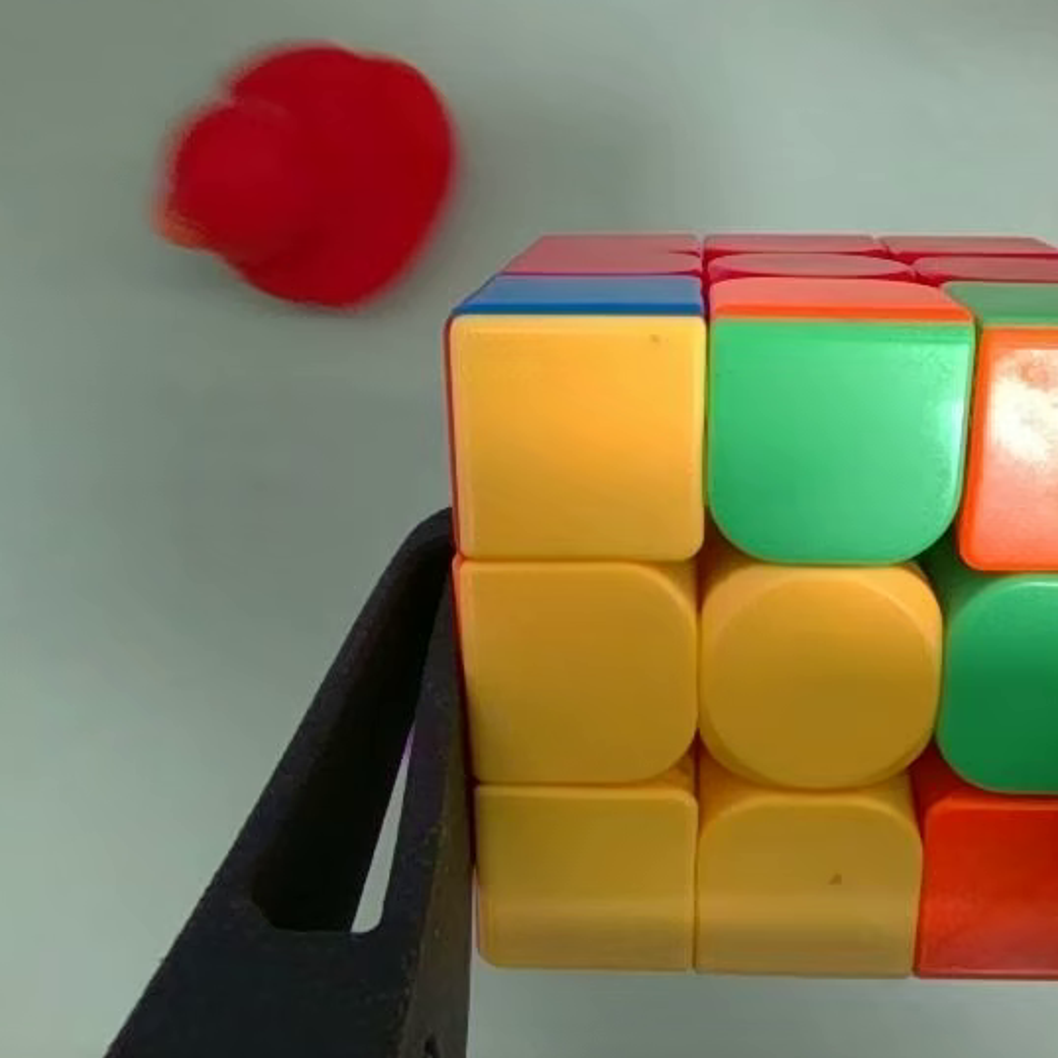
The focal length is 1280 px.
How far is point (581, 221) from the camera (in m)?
0.248
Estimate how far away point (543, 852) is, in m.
0.115
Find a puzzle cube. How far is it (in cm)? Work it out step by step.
Location: (819, 616)
Edges: (699, 673), (939, 679)
Size in pixels = sqrt((939 - 699)^2 + (679 - 673)^2) = 240 px
True size: about 2.0 cm
Distance = focal length * true size / size in pixels = 1280 * 2.0 / 240 = 10.7 cm
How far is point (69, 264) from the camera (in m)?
0.251
